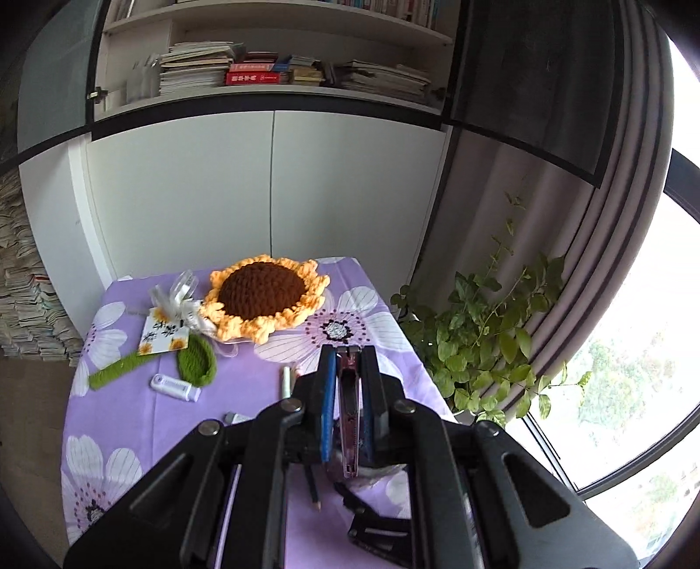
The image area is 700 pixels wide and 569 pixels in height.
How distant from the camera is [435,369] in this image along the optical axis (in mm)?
641

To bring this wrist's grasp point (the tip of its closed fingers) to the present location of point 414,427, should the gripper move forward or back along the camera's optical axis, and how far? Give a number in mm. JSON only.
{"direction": "back", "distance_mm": 62}

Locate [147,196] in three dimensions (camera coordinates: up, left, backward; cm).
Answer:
(22.7, 52.0, -50.8)

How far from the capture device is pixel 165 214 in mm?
559

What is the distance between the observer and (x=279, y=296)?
37.3 cm

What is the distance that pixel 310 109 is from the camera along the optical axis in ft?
1.84

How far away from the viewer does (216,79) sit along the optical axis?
0.45 m

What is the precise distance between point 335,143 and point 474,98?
43.6 cm

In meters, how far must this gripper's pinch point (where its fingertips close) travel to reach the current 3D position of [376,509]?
0.23

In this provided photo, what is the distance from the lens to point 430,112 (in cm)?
66.3

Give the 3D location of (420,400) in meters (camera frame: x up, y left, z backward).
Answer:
(-0.160, -0.097, -0.345)

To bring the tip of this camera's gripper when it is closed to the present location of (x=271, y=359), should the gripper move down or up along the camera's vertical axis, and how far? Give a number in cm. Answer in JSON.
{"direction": "down", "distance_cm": 7.2}

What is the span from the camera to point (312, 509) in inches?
8.40

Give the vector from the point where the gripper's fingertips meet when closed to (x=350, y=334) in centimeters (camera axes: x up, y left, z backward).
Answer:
(-4.4, 0.2, -30.1)

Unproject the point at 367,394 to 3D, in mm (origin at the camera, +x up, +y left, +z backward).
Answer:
(-38, -6, -89)

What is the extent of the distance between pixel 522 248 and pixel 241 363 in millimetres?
698

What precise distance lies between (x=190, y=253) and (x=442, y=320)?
2.279 feet

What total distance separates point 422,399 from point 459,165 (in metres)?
0.76

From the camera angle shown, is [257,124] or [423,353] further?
[423,353]

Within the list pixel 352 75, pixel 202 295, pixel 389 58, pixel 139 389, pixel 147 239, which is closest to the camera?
pixel 139 389

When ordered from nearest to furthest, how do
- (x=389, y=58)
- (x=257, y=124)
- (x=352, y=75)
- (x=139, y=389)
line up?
1. (x=139, y=389)
2. (x=257, y=124)
3. (x=352, y=75)
4. (x=389, y=58)

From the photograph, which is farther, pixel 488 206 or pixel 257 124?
pixel 488 206

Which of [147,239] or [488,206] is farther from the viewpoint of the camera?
[488,206]

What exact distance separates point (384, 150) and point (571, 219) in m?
0.53

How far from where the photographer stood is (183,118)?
44.1 cm

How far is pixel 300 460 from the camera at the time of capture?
0.215ft

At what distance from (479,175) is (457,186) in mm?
103
